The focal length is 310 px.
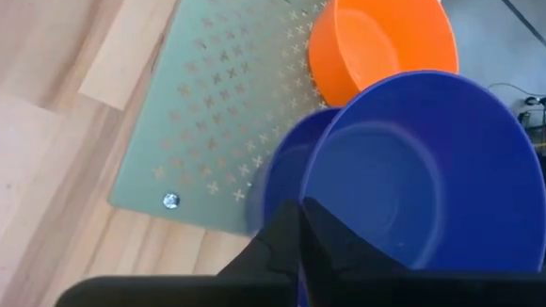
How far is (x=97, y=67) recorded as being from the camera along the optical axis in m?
0.292

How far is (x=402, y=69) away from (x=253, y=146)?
0.148m

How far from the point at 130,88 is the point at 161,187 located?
185mm

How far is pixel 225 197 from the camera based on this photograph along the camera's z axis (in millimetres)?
178

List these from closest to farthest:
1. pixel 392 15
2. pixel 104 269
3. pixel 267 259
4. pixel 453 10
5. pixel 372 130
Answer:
pixel 267 259, pixel 372 130, pixel 392 15, pixel 104 269, pixel 453 10

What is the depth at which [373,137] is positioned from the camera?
0.157 meters

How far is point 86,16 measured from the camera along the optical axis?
29.3cm

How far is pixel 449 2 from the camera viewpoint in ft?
7.091

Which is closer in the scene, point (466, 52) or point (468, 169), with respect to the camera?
point (468, 169)

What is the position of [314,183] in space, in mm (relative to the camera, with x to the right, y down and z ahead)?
(20, 14, 146)

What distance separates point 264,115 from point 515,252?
14.9 centimetres

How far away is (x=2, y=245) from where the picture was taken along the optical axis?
0.242m

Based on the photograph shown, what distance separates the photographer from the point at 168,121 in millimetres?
168

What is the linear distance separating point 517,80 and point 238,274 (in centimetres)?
318.6

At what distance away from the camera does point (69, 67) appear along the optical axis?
281 mm

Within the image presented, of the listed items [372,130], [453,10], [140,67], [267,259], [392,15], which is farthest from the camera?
[453,10]

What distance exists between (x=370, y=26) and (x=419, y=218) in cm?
15.9

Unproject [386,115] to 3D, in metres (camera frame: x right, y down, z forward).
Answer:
(0.056, -0.019, 0.153)

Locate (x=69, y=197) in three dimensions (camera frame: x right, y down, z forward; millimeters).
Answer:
(-182, 39, 268)

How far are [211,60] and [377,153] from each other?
11.0 cm

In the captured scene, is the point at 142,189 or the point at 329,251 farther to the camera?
the point at 142,189

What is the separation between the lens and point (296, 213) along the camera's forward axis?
90 millimetres

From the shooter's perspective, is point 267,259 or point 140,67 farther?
point 140,67
